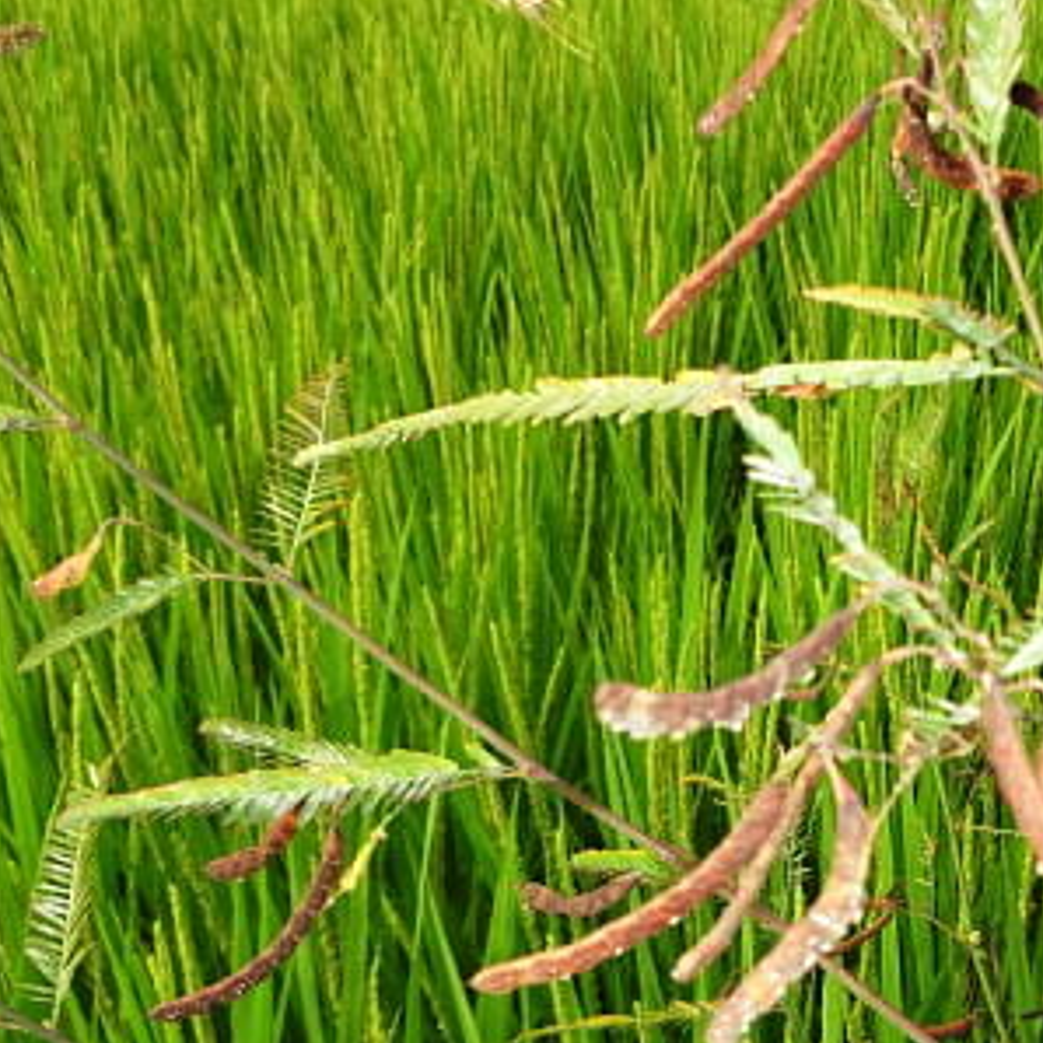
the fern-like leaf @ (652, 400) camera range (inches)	12
